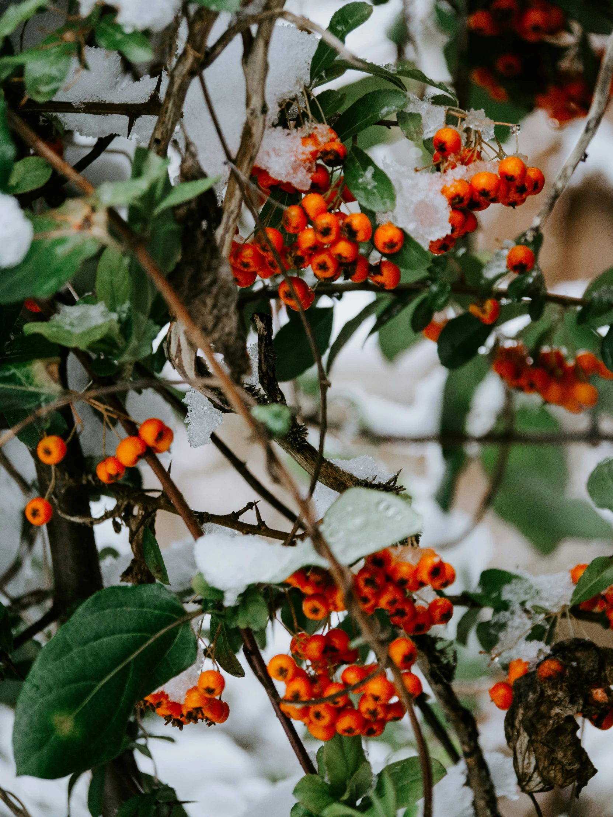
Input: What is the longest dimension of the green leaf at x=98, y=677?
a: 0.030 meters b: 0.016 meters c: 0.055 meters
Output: c: 0.055 meters
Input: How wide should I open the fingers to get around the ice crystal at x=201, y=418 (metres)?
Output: 0.010 meters.
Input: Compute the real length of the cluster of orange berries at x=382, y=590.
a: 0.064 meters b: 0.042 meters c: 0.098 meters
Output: b: 0.042 meters
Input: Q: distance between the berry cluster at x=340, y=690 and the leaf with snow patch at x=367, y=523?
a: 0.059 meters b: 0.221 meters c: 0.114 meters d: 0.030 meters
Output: a: 0.059 meters
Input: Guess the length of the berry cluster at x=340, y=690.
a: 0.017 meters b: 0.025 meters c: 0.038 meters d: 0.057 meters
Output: c: 0.038 meters
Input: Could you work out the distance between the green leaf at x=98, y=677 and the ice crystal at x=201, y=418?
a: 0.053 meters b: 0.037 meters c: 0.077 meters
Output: c: 0.077 meters
